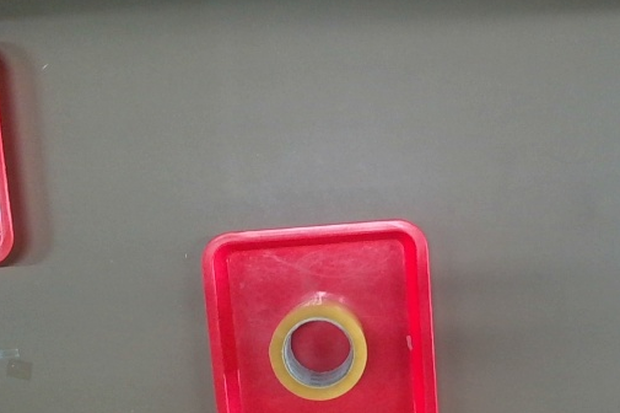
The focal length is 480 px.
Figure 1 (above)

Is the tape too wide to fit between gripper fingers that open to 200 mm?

no

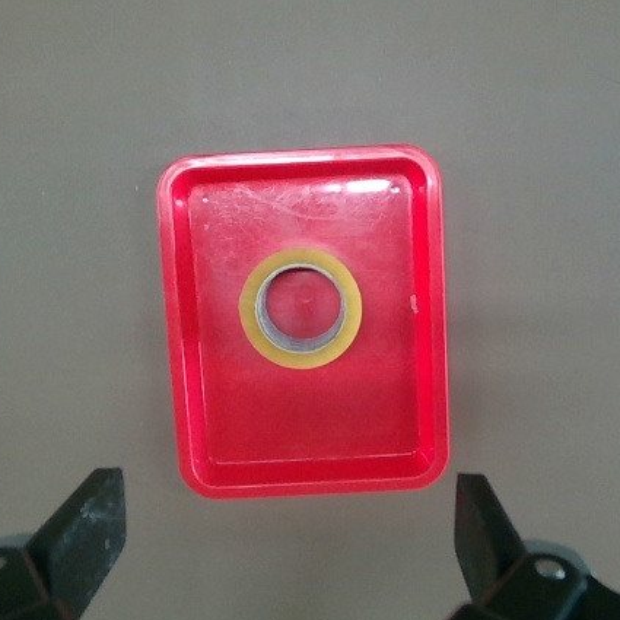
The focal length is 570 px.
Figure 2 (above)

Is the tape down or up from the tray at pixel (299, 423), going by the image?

up

